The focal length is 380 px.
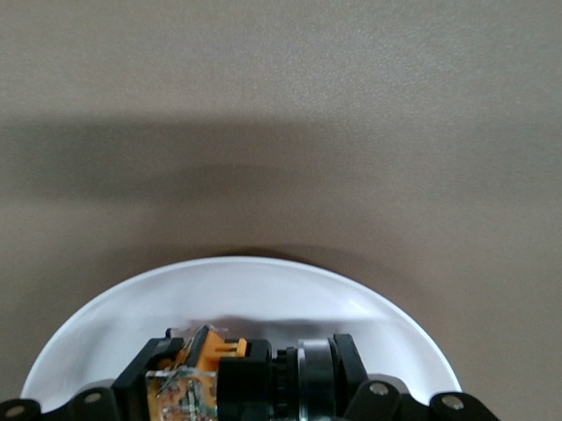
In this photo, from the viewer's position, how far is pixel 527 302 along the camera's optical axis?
0.156 m

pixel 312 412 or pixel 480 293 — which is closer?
pixel 312 412

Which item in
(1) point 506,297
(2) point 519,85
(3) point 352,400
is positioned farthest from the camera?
(1) point 506,297

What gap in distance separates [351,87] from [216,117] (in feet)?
0.162

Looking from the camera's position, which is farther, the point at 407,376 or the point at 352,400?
the point at 407,376

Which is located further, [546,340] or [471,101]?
[546,340]

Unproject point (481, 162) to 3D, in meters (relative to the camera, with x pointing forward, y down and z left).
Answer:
(0.142, -0.018, -0.075)

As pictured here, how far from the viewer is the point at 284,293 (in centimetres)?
14.5

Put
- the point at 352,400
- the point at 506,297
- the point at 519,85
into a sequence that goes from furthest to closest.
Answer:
the point at 506,297
the point at 519,85
the point at 352,400

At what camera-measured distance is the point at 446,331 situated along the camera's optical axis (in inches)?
6.26

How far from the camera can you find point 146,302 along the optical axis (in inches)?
5.73

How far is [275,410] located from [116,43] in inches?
5.37

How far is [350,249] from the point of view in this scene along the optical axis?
14.9 centimetres

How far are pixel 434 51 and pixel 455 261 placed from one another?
0.080 metres

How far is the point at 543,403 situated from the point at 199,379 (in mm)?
155

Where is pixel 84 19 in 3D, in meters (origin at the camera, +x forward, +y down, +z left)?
(0.127, -0.065, 0.067)

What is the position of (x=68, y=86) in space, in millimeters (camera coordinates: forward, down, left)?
(132, -44, 76)

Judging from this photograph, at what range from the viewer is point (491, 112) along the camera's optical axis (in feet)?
0.450

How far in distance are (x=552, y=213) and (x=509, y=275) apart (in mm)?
29

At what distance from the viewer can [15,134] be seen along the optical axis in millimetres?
136

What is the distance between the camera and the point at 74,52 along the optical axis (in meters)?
0.129

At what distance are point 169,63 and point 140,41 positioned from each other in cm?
1.2

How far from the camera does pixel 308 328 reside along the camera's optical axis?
15.1cm
